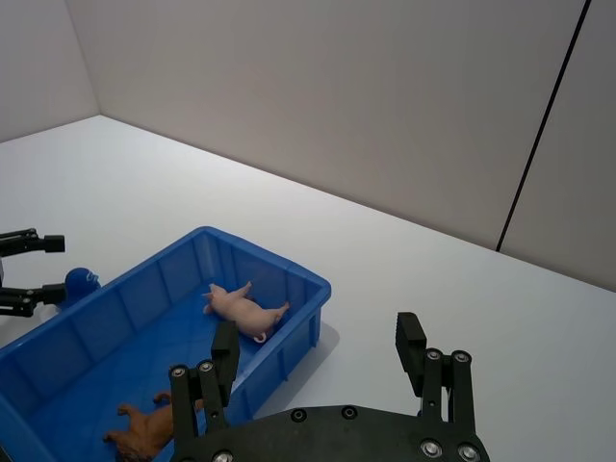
### Need the closer of point column 297, row 390 and point column 597, row 208 to the camera.
Point column 297, row 390, it seems.

### Please identify which of point column 517, row 306 and point column 478, row 234 is nearest the camera.
Point column 517, row 306 is closest.

### Please give distance of point column 464, row 118 from point column 243, row 400. A rough figure will do.
Best guess: 40 centimeters.

